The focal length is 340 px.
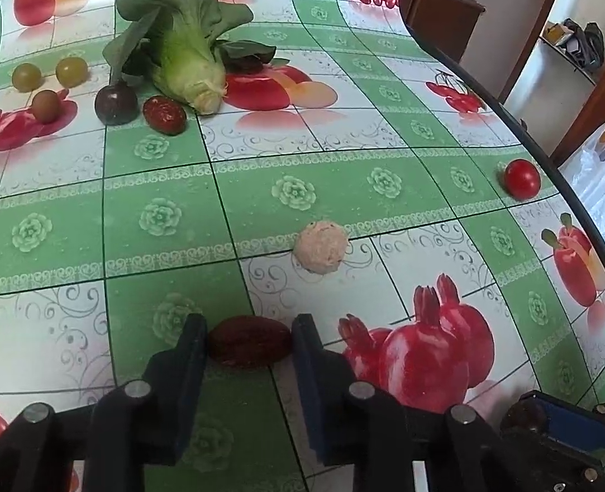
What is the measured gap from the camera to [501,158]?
252mm

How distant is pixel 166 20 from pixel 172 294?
16.6 cm

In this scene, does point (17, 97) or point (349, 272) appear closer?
point (349, 272)

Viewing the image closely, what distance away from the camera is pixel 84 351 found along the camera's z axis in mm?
107

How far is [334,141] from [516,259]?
13.9 centimetres

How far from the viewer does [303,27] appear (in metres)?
0.308

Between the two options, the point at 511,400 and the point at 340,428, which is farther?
the point at 511,400

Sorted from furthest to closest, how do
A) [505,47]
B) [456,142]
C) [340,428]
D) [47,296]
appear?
[505,47] → [456,142] → [47,296] → [340,428]

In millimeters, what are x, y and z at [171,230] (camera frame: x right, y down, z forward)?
(-59, -7, 146)

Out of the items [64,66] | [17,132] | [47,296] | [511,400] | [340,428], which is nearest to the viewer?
[340,428]

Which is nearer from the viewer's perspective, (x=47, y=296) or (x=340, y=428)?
(x=340, y=428)

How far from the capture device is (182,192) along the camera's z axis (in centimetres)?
15.9

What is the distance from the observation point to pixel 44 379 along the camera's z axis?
0.096 m

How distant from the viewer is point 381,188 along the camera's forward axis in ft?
0.630

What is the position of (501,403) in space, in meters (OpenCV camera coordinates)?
(0.101, 0.076, 0.135)

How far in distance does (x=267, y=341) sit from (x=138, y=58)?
0.190m

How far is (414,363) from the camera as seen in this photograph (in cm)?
13.8

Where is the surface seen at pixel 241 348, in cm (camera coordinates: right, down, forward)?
(-2.0, 3.6, 11.5)

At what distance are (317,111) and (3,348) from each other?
0.749 feet

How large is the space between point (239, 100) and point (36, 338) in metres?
0.187

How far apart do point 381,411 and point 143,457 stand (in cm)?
5.6

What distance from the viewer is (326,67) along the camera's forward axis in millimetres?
266

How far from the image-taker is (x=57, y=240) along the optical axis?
12.8cm
